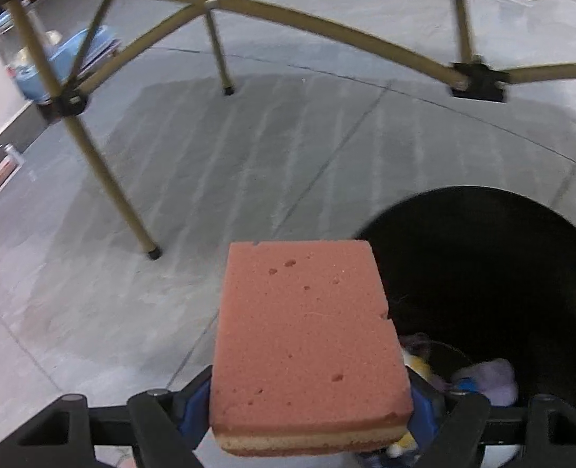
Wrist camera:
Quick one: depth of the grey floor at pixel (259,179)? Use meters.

0.667 m

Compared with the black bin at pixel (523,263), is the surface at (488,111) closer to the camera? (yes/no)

no

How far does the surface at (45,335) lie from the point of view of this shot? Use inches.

21.7 in

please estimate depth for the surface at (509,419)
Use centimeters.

7.9 cm

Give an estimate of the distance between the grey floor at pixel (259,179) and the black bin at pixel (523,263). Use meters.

0.468 m

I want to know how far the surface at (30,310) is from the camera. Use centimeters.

58.5 cm

